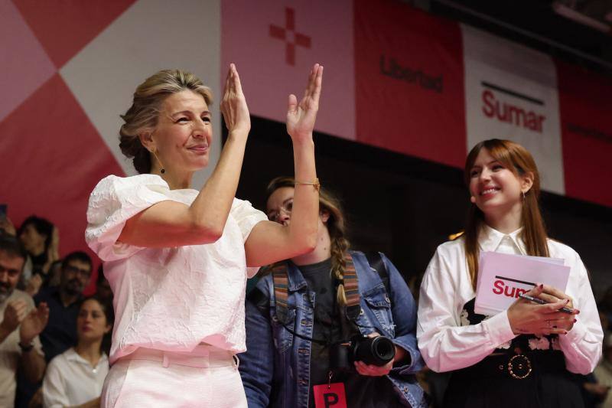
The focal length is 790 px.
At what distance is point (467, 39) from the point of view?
616cm

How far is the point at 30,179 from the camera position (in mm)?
3984

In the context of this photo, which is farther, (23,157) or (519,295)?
(23,157)

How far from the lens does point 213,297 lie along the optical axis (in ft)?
6.16

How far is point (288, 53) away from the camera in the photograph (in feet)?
16.4

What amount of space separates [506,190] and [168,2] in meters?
2.60

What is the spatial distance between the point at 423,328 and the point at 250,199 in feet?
13.8

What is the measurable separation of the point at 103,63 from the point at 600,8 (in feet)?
13.0

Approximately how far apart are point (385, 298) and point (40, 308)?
187 centimetres

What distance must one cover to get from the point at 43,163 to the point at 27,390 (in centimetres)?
113

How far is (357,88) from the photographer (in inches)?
211

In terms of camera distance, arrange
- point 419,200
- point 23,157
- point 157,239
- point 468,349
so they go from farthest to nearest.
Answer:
point 419,200
point 23,157
point 468,349
point 157,239

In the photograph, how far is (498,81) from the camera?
627 cm

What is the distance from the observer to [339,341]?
2.71 m

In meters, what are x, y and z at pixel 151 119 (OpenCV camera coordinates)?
(-0.41, -0.23, 2.13)

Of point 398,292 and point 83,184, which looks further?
point 83,184

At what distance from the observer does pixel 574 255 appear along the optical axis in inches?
111

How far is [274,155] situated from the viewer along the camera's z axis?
20.9ft

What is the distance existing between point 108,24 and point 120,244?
2.76 meters

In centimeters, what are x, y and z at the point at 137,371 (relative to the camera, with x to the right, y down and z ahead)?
(-38, 38, 179)

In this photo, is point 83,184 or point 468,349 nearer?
point 468,349

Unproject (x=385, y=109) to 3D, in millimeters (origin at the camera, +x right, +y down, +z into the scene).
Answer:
(557, -661, 5527)

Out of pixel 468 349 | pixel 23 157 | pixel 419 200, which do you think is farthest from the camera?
pixel 419 200
